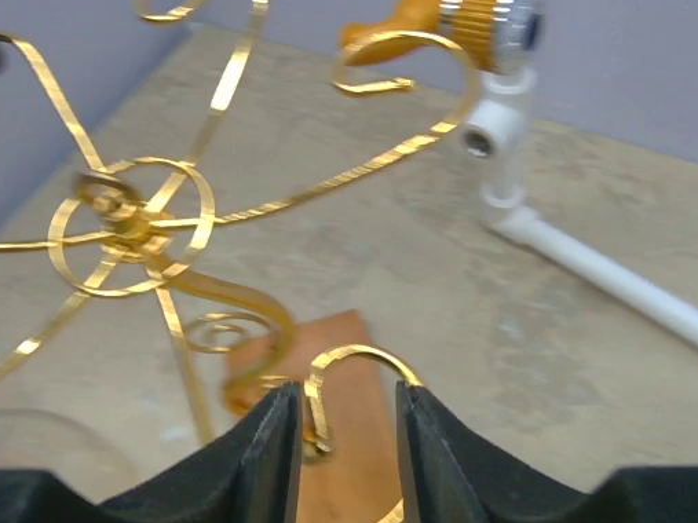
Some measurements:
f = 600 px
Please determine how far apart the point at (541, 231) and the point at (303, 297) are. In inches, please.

8.7 in.

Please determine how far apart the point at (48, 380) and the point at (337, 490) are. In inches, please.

11.5 in.

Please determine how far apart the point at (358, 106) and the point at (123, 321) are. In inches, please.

13.3 in.

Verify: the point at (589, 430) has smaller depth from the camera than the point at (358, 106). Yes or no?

Yes.

